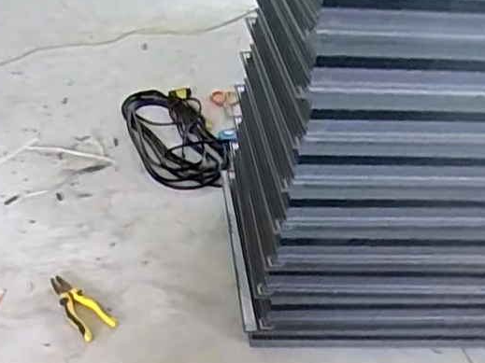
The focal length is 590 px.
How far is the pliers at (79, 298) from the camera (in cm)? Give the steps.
Opposite edges: (50, 278), (93, 338)
Physical size across the line of sight ~ 15.6 cm
Apparent size = sqrt((93 - 50)**2 + (338 - 278)**2) = 74 px
Depth = focal length * physical size / apparent size = 590 * 15.6 / 74 = 124.4 cm
